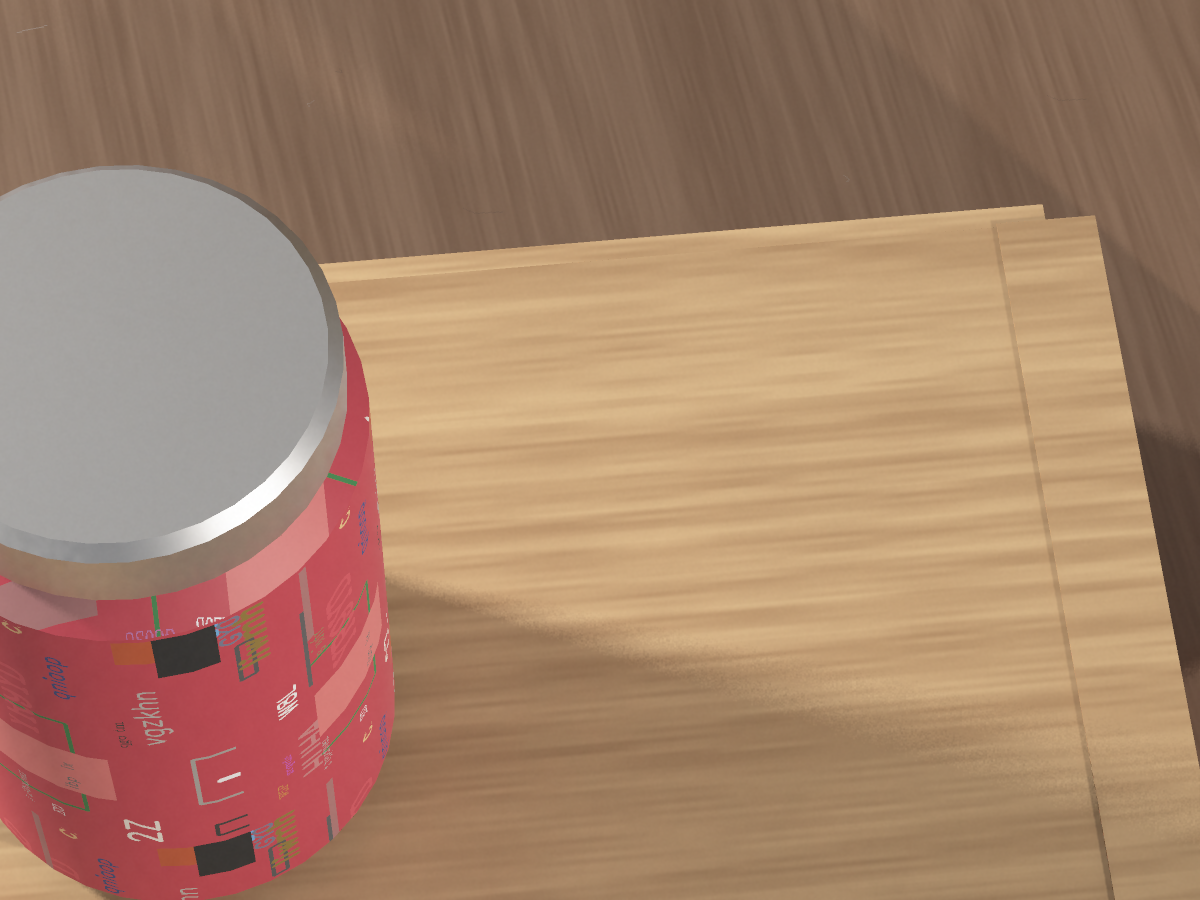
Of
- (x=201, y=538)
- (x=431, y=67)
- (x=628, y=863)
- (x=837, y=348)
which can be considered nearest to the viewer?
(x=201, y=538)

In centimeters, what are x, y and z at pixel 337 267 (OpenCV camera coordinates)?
(-4.6, -3.2, 70.5)

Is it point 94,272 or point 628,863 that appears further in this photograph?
point 628,863

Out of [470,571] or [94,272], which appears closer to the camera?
[94,272]

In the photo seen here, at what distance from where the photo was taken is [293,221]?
1002mm

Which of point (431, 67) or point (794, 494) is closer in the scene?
point (794, 494)

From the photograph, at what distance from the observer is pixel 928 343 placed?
2.291 feet

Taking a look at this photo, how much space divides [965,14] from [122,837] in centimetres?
47.8

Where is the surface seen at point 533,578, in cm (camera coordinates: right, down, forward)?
(-1.1, 2.2, 67.6)

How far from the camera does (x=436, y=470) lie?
68.6 cm

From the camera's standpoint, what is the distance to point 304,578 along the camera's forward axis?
568mm

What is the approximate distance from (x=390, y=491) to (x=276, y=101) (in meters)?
0.35

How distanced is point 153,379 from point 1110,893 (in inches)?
7.46

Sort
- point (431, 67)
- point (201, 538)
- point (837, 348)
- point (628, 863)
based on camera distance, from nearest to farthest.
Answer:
point (201, 538) → point (628, 863) → point (837, 348) → point (431, 67)

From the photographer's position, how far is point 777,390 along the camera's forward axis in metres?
0.69

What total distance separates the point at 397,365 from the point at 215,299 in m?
0.14

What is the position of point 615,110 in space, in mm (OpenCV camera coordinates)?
(4, -86, 1018)

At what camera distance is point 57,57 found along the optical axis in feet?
3.36

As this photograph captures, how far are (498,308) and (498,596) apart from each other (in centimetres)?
5.6

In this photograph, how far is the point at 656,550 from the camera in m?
0.68

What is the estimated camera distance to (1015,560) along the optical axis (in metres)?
0.68

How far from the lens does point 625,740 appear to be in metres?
0.66

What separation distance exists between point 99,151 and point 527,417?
0.35 m
